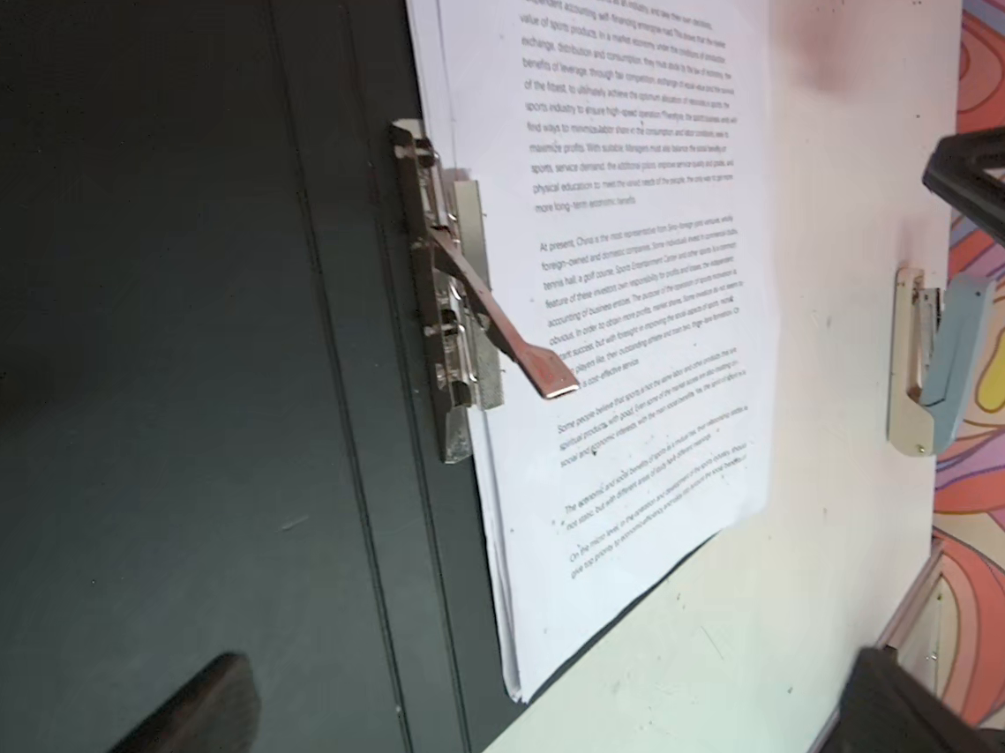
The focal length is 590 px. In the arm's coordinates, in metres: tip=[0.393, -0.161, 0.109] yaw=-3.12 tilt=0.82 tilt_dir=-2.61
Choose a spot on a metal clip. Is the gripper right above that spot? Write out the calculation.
Metal clip: at (450, 293)
Where the gripper would land: (298, 528)
Gap right in the picture: about 0.046 m
Gap up in the picture: about 0.060 m
Picture right, in the arm's axes = (cos(yaw), sin(yaw)) = (cos(-3.12), sin(-3.12)) = (-1.000, -0.022)
Picture up, in the arm's axes = (-sin(yaw), cos(yaw)) = (0.022, -1.000)
Move = gap right * picture right + gap up * picture up = 0.046 * (-1.000, -0.022) + 0.060 * (0.022, -1.000) = (-0.045, -0.061) m
New position = tip + move = (0.393, -0.161) + (-0.045, -0.061) = (0.348, -0.222) m
Length of the move = sqrt((-0.045)^2 + (-0.061)^2) = 0.076 m
Lined up (within 0.02 m)? 0.076 >= 0.02, so no
